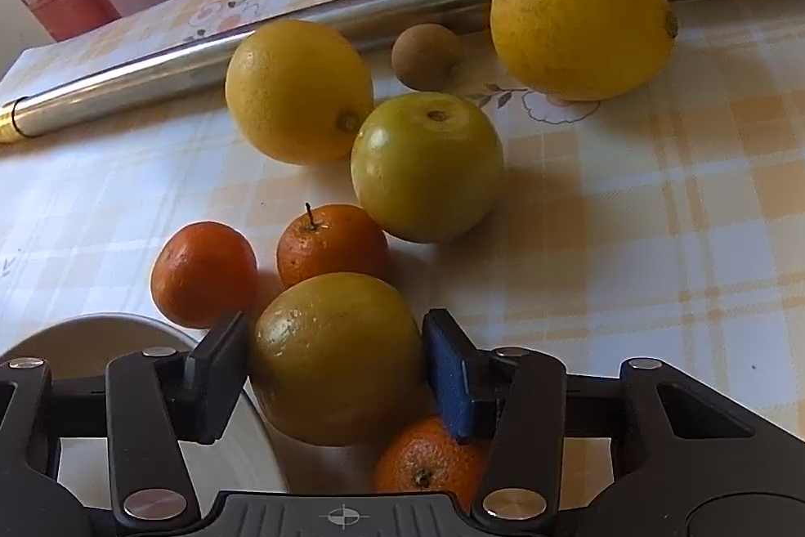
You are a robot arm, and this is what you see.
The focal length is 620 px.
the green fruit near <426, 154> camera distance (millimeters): 175
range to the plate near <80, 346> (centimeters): 21
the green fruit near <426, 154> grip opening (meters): 0.05
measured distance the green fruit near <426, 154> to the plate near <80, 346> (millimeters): 144
